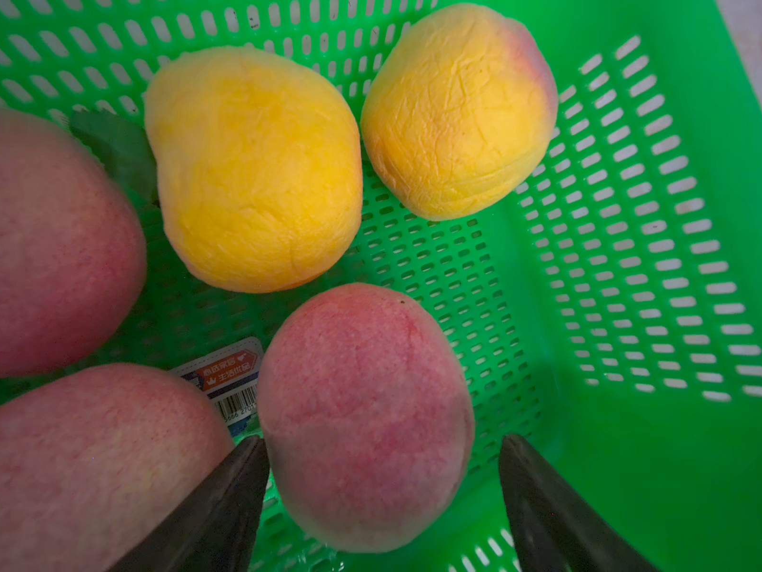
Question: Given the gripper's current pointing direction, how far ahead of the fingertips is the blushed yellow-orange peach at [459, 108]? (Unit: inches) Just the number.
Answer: 2.1

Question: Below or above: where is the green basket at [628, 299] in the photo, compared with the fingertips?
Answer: above

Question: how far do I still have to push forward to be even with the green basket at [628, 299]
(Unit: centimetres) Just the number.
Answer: 6.2

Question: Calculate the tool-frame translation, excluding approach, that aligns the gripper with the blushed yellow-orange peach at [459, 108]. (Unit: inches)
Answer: 1.0 to the right, 3.4 up

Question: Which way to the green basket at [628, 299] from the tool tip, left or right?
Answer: right

